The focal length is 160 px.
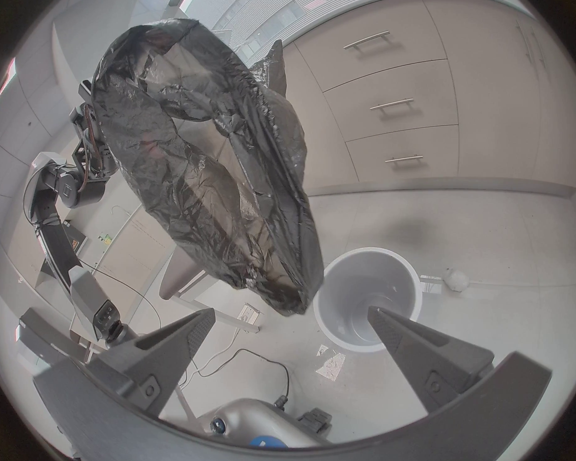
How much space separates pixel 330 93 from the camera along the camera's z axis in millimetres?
474

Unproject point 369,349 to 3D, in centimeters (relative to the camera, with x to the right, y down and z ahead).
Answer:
(14.6, 21.2, 23.1)

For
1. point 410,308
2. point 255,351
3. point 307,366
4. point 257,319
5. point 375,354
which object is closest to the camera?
point 410,308

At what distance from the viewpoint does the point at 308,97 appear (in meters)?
0.522

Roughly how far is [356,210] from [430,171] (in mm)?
394

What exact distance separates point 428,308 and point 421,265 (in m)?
0.155

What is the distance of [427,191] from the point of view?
0.618 meters

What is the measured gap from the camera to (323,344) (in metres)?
0.480

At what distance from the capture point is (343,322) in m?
0.427

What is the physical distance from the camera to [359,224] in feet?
2.423

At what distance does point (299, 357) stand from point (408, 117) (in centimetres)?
92.6

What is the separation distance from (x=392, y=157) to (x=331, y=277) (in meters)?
0.552

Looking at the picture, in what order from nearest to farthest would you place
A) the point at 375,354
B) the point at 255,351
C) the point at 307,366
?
the point at 375,354 → the point at 307,366 → the point at 255,351

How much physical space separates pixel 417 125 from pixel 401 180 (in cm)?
30.4

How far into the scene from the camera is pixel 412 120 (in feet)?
1.337

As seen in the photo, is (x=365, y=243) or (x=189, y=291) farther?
(x=365, y=243)

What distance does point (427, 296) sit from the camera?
1.307ft

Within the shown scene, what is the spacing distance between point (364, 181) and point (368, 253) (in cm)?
50.4

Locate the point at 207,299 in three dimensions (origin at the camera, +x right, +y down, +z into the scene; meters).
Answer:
(-0.539, 0.465, 0.972)

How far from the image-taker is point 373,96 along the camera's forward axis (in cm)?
41.2

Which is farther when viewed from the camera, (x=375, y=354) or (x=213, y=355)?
(x=213, y=355)

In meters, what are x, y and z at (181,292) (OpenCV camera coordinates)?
(-0.315, 0.181, 0.406)

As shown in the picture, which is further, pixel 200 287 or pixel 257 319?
pixel 257 319
